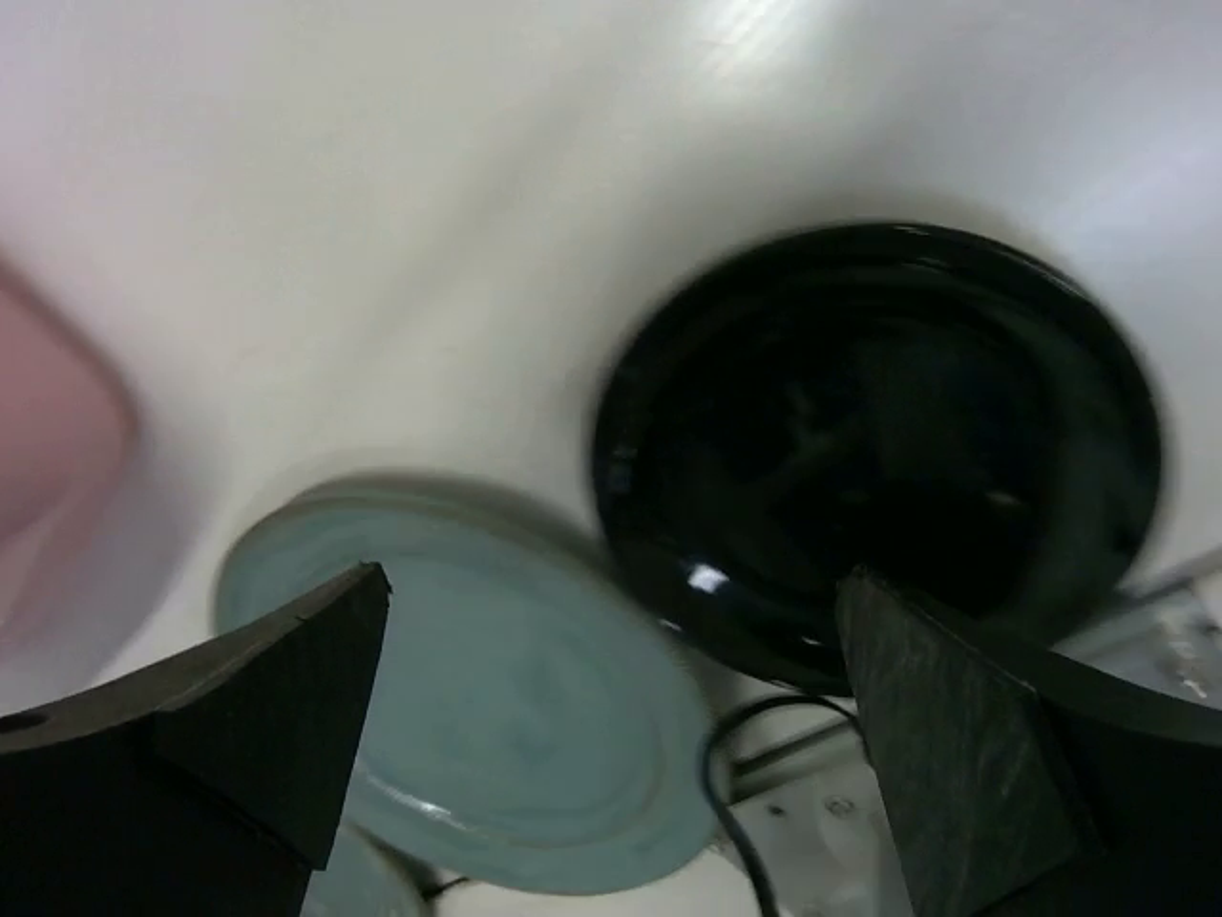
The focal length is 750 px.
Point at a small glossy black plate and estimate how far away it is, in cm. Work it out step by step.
Position in the image: (902, 400)
Edge pixels: (602, 518), (1147, 382)
Span in pixels = sqrt((1147 - 602)^2 + (518 - 382)^2) = 562 px
True span: about 14.6 cm
Depth = focal length * true span / span in pixels = 750 * 14.6 / 562 = 19.5 cm
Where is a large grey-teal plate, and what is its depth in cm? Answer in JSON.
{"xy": [537, 725], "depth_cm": 30.6}
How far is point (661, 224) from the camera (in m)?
0.19
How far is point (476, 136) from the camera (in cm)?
19.4
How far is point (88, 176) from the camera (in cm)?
23.1
